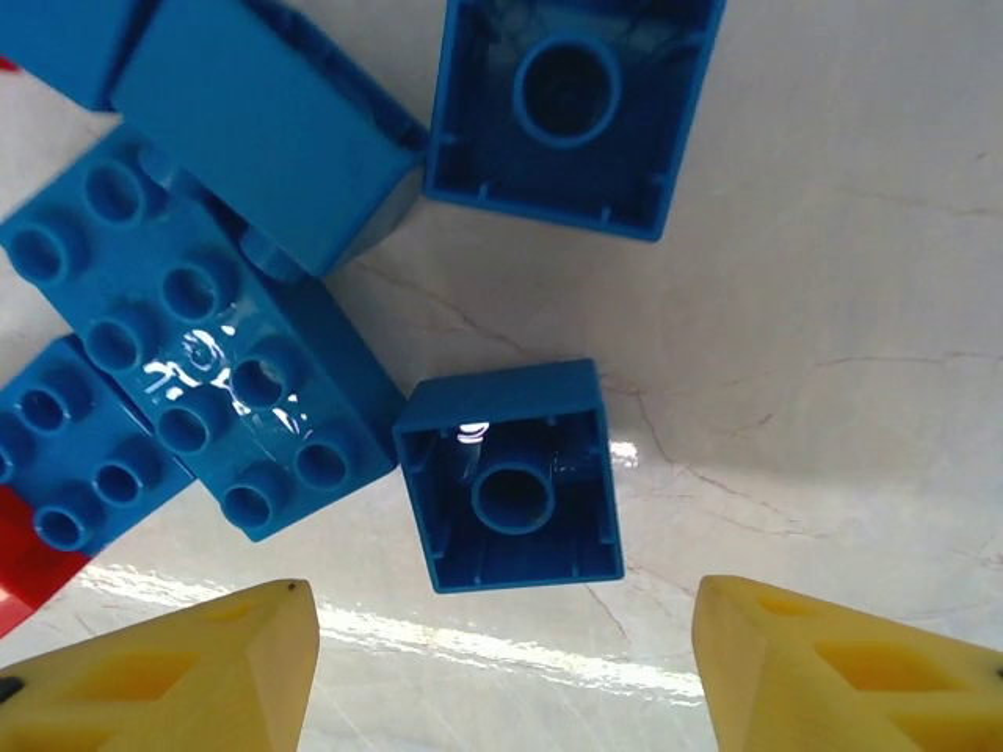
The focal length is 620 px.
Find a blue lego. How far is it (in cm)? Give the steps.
Location: (503, 450)
Opposite edges: (493, 373), (518, 587)
Apparent size = √((518 - 493)² + (587 - 373)²) = 215 px
True size ≈ 3.6 cm
Depth = focal length · true size / apparent size = 620 · 3.6 / 215 = 10.4 cm
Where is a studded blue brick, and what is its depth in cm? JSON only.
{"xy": [82, 455], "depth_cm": 10.4}
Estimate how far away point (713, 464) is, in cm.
11.5
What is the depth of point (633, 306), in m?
0.106
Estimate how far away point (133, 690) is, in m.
0.071
